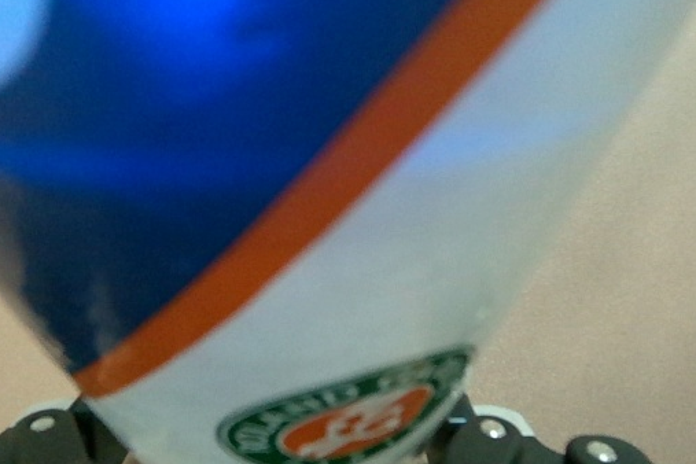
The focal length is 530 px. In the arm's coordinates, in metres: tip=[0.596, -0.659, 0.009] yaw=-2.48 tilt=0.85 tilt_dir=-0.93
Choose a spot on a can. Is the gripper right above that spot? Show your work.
Can: pixel (328, 166)
Where the gripper would land: (283, 386)
Error right in the image: about 0.012 m
Error up in the image: about 0.024 m
Image right, in the arm's axes = (cos(yaw), sin(yaw)) = (cos(-2.48), sin(-2.48)) = (-0.789, -0.614)
Image up, in the arm's axes = (-sin(yaw), cos(yaw)) = (0.614, -0.789)
Move = error right * image right + error up * image up = 0.012 * (-0.789, -0.614) + 0.024 * (0.614, -0.789) = (0.005, -0.026) m
Goal = tip + move = (0.596, -0.659) + (0.005, -0.026) = (0.601, -0.685) m
Distance to move = sqrt(0.005^2 + (-0.026)^2) = 0.026 m
Lined up (within 0.02 m)? 0.026 >= 0.02, so no
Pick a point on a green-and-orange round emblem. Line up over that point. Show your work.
Green-and-orange round emblem: pixel (348, 422)
Where the gripper would land: (283, 386)
Error right in the image: about 0.016 m
Error up in the image: about -0.026 m
Image right, in the arm's axes = (cos(yaw), sin(yaw)) = (cos(-2.48), sin(-2.48)) = (-0.789, -0.614)
Image up, in the arm's axes = (-sin(yaw), cos(yaw)) = (0.614, -0.789)
Move = error right * image right + error up * image up = 0.016 * (-0.789, -0.614) + (-0.026) * (0.614, -0.789) = (-0.029, 0.011) m
Goal = tip + move = (0.596, -0.659) + (-0.029, 0.011) = (0.567, -0.648) m
Distance to move = sqrt((-0.029)^2 + 0.011^2) = 0.031 m
Lined up before moving (within 0.02 m)? 0.031 >= 0.02, so no
